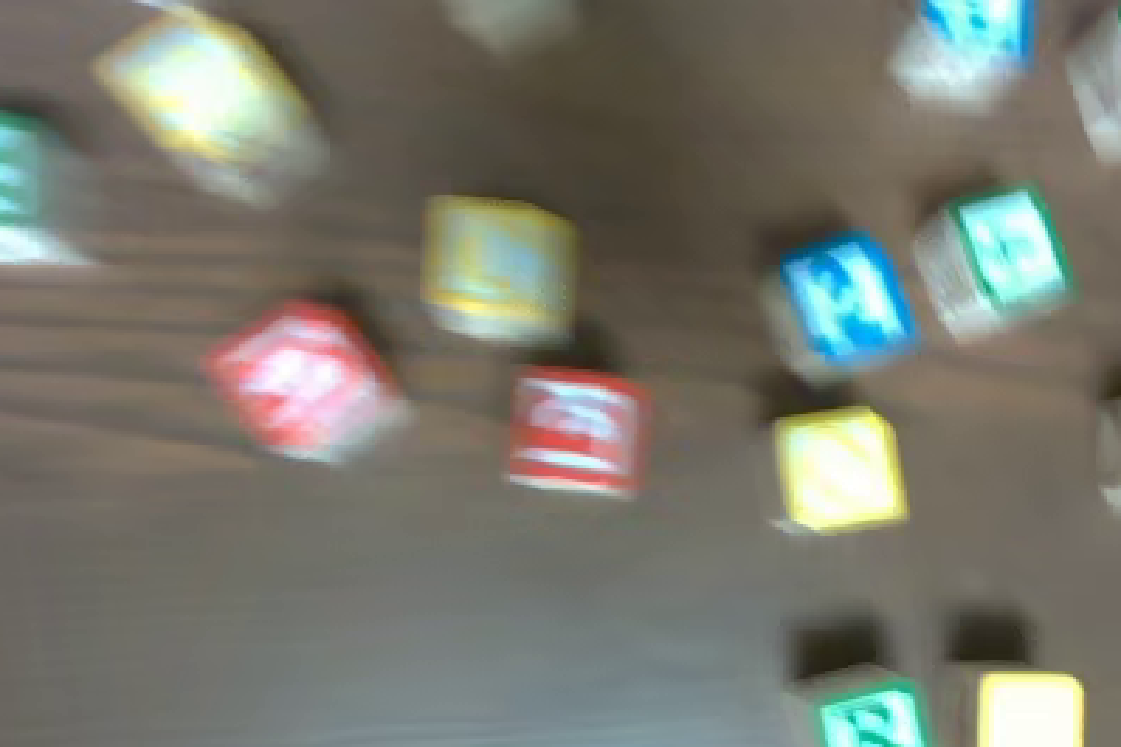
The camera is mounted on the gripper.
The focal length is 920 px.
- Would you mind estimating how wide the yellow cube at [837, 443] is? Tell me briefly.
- 0.034 m
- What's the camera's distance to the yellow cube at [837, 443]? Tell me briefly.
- Close to 0.257 m.
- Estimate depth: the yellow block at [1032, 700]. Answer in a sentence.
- That's 0.262 m.
